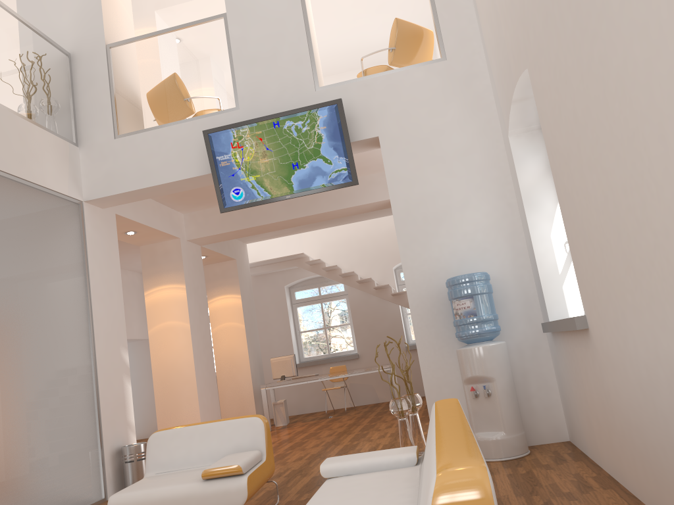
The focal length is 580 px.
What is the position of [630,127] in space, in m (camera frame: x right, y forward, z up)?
(1.11, 2.22, 0.48)

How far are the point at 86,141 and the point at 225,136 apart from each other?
169 centimetres

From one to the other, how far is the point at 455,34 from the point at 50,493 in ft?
18.0

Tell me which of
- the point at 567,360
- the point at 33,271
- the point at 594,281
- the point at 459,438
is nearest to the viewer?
the point at 459,438

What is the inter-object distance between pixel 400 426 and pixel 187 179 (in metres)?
3.19

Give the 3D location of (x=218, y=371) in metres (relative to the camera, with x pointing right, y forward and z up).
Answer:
(-2.07, 10.21, -2.09)

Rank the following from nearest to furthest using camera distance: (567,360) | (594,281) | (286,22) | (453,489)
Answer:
(453,489) < (594,281) < (567,360) < (286,22)

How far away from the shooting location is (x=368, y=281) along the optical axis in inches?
434

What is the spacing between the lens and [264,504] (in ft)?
14.3

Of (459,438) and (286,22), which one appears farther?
(286,22)

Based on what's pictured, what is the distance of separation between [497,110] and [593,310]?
2633mm

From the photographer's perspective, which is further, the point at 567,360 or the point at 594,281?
the point at 567,360

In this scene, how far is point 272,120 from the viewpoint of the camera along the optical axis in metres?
5.56

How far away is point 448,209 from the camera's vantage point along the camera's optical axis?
17.6 ft

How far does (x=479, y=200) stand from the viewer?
17.5 feet

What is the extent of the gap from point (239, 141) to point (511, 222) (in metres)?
2.66

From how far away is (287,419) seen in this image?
10318mm

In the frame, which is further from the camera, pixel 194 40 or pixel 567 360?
pixel 194 40

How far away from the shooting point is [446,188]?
213 inches

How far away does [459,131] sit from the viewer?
546 cm

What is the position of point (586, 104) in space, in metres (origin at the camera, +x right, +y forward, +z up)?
(1.15, 2.71, 0.69)

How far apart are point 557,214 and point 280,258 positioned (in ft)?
22.7

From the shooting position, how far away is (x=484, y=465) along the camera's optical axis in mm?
1507
